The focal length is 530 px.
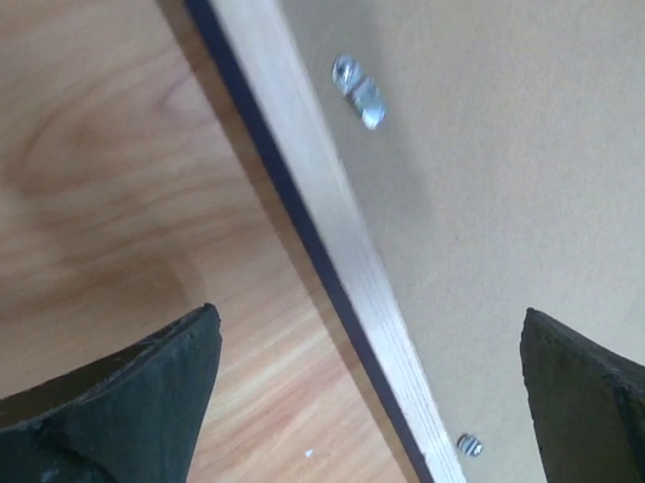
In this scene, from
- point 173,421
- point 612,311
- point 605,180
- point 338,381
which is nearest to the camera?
point 173,421

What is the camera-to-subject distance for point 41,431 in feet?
0.23

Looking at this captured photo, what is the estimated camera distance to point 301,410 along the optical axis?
195mm

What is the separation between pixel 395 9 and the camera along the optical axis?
0.533 feet

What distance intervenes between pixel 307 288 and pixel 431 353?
0.07 meters

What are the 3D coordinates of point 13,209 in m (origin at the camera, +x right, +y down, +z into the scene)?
(-0.071, -0.007, 0.129)

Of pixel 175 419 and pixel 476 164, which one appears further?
pixel 476 164

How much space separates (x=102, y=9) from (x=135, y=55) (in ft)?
0.04

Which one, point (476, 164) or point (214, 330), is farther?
point (476, 164)

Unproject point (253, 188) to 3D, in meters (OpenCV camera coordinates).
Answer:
(-0.020, -0.015, 0.158)

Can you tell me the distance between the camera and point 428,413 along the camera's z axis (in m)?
0.23

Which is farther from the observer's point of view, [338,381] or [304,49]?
[338,381]

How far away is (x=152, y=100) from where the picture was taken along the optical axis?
137 millimetres

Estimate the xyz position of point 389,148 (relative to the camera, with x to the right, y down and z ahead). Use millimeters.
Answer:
(23, -31, 178)

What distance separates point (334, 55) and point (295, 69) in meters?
0.02

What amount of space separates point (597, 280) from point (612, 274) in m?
0.02

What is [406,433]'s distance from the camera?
0.23 m

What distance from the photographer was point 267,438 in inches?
7.51

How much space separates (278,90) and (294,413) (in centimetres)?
11.5

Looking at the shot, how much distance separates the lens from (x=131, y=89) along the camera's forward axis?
0.13 metres

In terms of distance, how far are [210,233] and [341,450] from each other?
0.371 feet

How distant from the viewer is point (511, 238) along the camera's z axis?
229mm

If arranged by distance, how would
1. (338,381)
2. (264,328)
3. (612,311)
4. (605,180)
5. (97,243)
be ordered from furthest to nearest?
(612,311) > (605,180) > (338,381) > (264,328) > (97,243)
